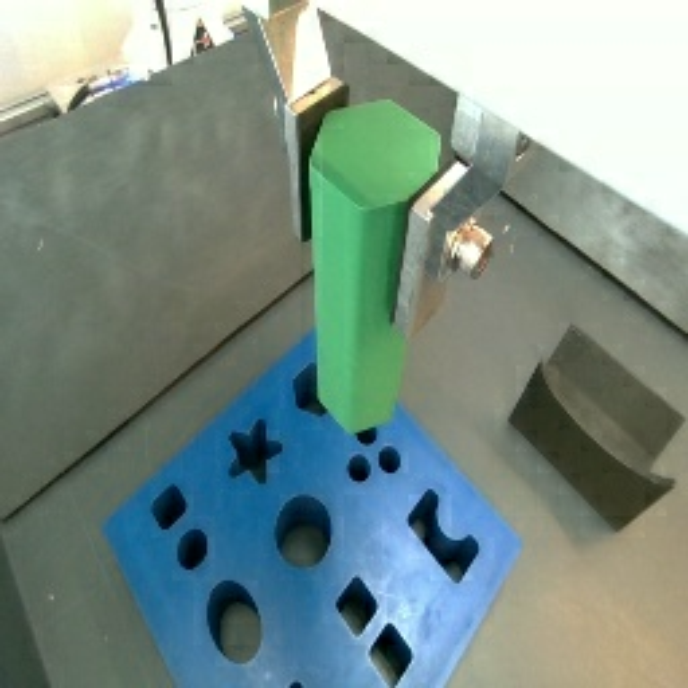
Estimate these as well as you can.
Operator: 40 centimetres — is the blue block at <270, 579> closer than that to the camera?
Robot: Yes
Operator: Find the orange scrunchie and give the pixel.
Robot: I don't see any orange scrunchie in this image.
